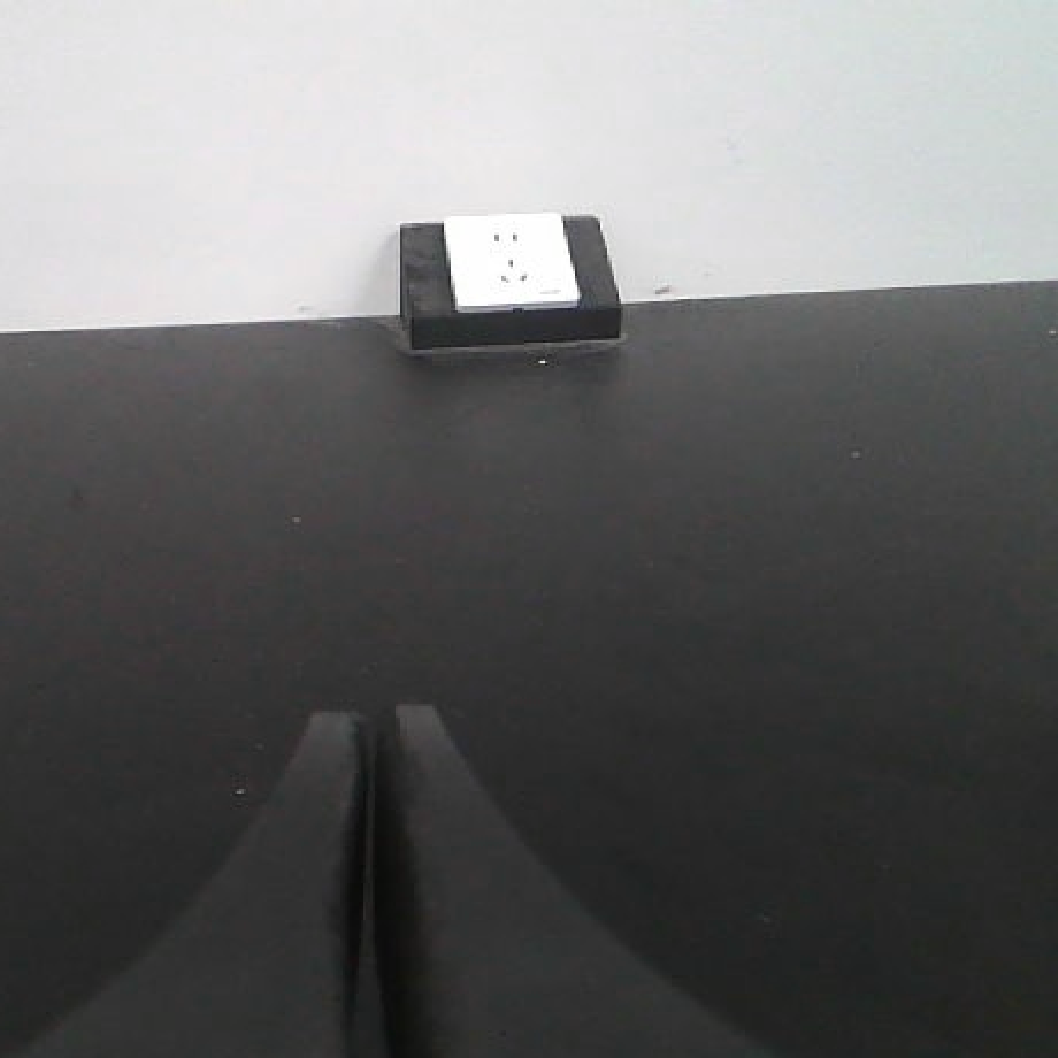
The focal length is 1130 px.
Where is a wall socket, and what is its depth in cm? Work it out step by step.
Pixel: (511, 263)
Edge pixels: (449, 266), (571, 259)
Size in the image = √((571 − 449)² + (266 − 259)²) = 122 px
Actual size ≈ 8.8 cm
Depth = focal length × actual size ÷ size in the image = 1130 × 8.8 ÷ 122 = 81.5 cm
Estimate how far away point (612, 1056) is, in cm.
6.0
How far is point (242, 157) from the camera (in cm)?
81.9
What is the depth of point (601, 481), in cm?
57.0
